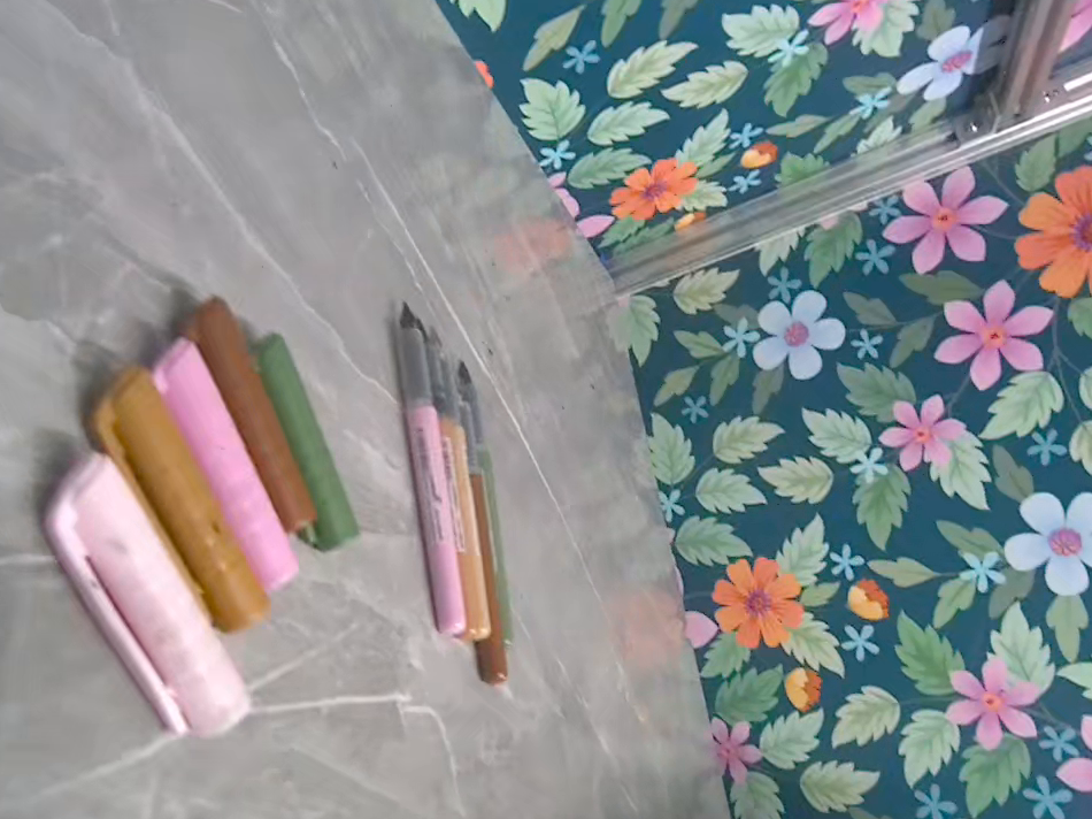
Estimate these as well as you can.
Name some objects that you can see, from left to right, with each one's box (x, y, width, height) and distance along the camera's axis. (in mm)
pink pen cap: [45, 454, 204, 280]; 150 mm
brown pen cap: [93, 367, 176, 266]; 160 mm
pink pen cap: [152, 338, 147, 254]; 175 mm
brown pen cap: [190, 298, 126, 236]; 191 mm
green pen cap: [253, 335, 106, 216]; 217 mm
pink pen: [398, 306, 69, 331]; 292 mm
brown green pen: [456, 363, 53, 321]; 305 mm

